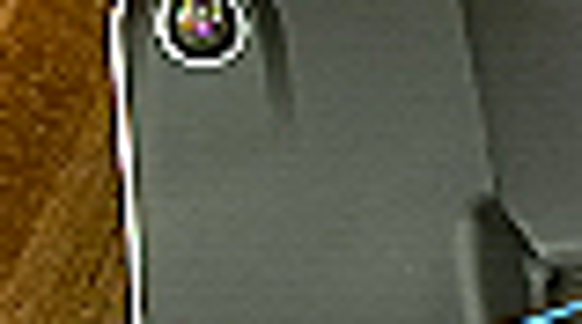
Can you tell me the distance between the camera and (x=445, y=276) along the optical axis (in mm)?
395

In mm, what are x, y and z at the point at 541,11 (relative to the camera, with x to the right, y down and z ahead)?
(187, -115, 486)

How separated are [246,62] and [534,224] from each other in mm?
219

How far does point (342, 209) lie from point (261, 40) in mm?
119

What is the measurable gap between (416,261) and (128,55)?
0.215 m

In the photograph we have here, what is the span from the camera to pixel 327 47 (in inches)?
17.35

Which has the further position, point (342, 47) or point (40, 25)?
point (40, 25)

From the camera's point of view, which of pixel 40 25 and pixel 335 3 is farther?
pixel 40 25

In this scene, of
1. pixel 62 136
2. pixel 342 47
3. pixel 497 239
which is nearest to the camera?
pixel 497 239

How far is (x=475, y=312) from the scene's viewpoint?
1.272ft

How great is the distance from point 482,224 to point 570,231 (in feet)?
0.294

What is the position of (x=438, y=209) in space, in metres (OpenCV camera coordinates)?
(0.092, 0.030, 0.408)

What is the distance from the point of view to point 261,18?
443mm

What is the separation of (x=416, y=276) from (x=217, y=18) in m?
0.199

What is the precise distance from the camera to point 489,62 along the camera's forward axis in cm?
47.9

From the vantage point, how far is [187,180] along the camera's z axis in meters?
0.417

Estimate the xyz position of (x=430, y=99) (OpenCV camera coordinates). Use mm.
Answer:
(91, -41, 431)

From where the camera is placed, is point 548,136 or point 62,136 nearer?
point 548,136

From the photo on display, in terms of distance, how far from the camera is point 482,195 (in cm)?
41.0

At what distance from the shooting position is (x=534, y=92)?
0.471 meters

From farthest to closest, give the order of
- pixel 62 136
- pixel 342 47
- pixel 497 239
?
pixel 62 136
pixel 342 47
pixel 497 239

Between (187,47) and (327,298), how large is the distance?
0.174 m

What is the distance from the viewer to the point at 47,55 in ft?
2.392
